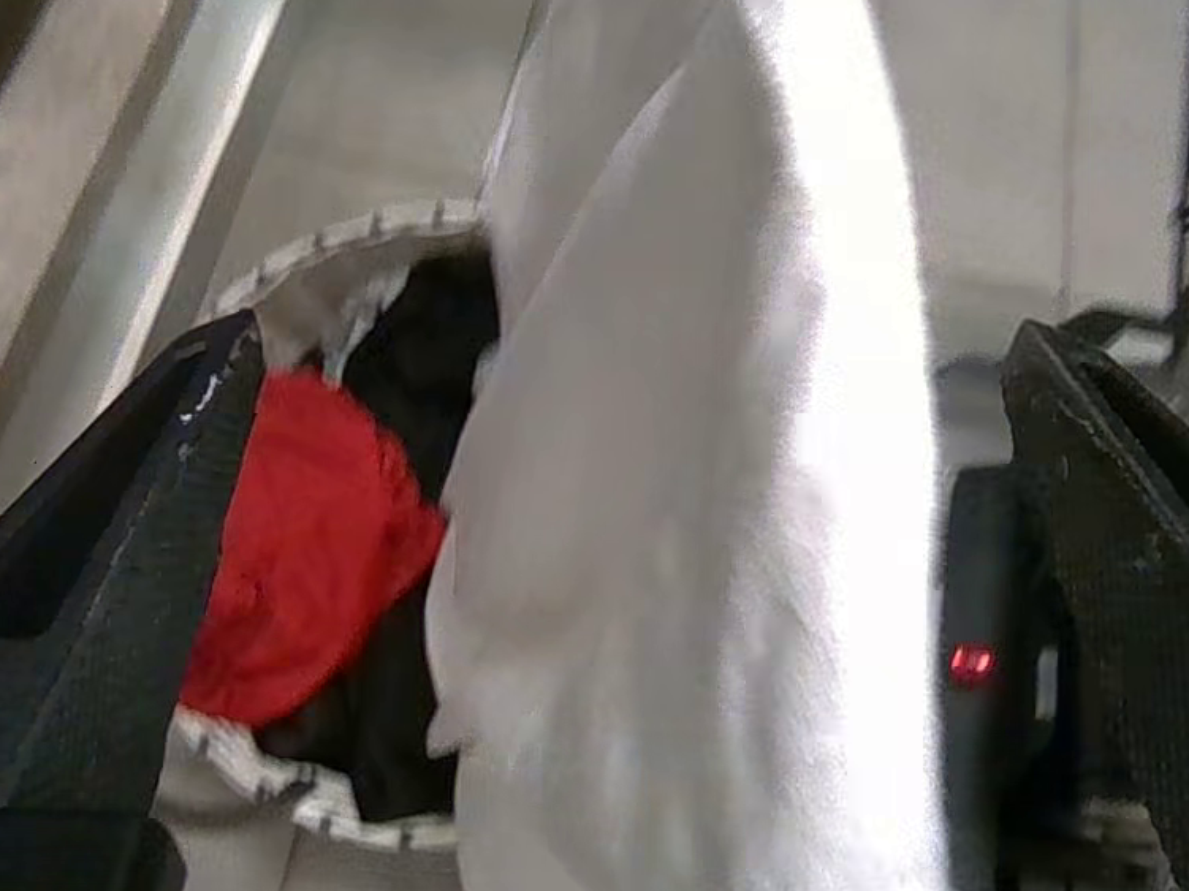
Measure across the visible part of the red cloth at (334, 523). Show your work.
Real size: about 17.7 cm
Opposite edges: (282, 717), (365, 412)
Apparent size = sqrt((365 - 282)^2 + (717 - 412)^2) = 316 px
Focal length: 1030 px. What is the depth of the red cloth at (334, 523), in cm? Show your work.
Depth = focal length * real size / apparent size = 1030 * 17.7 / 316 = 57.7 cm
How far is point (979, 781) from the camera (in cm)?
63.5
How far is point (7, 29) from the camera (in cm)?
75.6
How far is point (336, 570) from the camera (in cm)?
56.3
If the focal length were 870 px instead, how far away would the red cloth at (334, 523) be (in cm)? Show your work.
Depth = focal length * real size / apparent size = 870 * 17.7 / 316 = 48.7 cm
